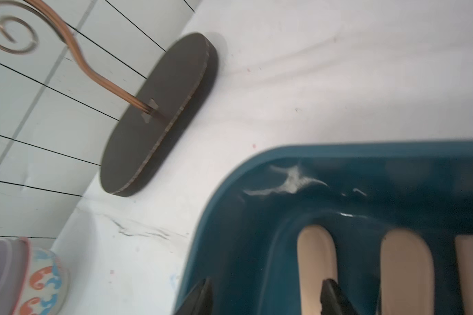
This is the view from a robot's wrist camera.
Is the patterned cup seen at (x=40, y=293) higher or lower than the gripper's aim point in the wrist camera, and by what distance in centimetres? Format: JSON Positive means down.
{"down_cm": 14.9}
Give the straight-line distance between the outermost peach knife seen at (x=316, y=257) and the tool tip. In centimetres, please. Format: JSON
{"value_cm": 4.6}
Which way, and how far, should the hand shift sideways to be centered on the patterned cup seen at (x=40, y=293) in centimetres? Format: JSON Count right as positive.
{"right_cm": -25.2}
